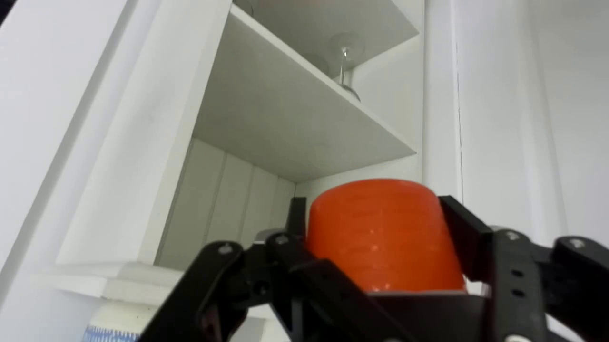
Distance between the spot at (251, 220) and the spot at (505, 294) please
A: 28.3 centimetres B: 58.9 centimetres
B
Need depth of the spot at (289, 22) from the camera.
A: 65.6 centimetres B: 134.0 centimetres C: 32.1 centimetres
A
What's the camera's distance to the spot at (29, 220)?
A: 43.9 centimetres B: 84.3 centimetres C: 22.9 centimetres
A
Tell me how far it is between the spot at (144, 280) and the spot at (29, 220).
A: 33.3 centimetres B: 52.4 centimetres
A
How much farther from the viewer is the spot at (251, 220) than the spot at (505, 294)?
A: 11.9 centimetres B: 56.6 centimetres C: 26.0 centimetres D: 123.5 centimetres
B
Say which is more distant from the camera: the spot at (320, 191) or the spot at (401, 268).
A: the spot at (320, 191) B: the spot at (401, 268)
A
Straight-line distance, the spot at (401, 268) to the spot at (320, 191)?
A: 54.3 centimetres B: 36.4 centimetres
A
